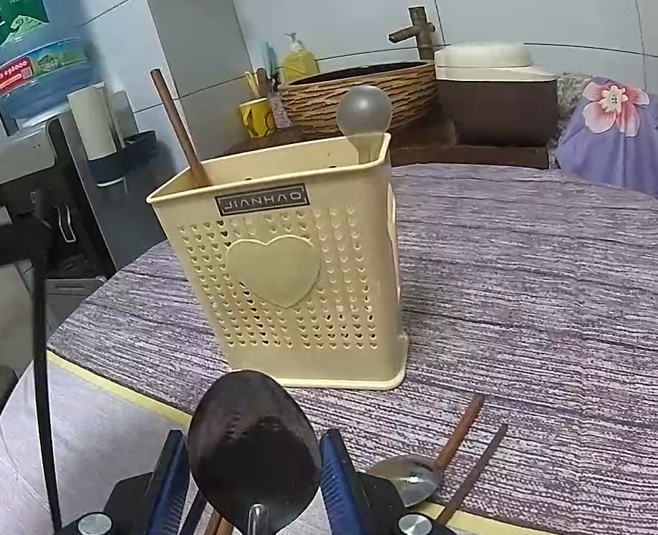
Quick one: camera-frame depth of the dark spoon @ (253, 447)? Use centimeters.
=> about 11.2 cm
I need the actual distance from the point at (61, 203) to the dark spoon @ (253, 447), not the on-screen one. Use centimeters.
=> about 100.5 cm
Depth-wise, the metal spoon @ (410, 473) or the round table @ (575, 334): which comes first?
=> the metal spoon
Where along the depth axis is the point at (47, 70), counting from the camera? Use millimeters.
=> about 810 mm
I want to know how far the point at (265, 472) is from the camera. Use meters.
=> about 0.110 m
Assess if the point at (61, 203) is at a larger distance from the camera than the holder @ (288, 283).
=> yes
